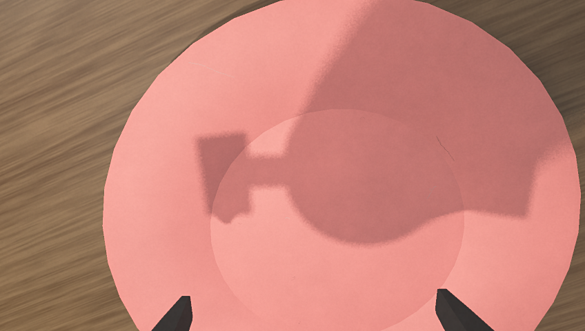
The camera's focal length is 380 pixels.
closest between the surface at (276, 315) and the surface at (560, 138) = the surface at (560, 138)
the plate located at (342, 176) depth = 19.3 centimetres
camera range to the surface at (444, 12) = 15.8 centimetres
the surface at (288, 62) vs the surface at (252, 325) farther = the surface at (252, 325)
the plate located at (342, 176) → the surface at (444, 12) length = 8.7 centimetres
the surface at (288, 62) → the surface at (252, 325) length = 14.8 centimetres
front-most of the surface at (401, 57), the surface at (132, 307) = the surface at (401, 57)
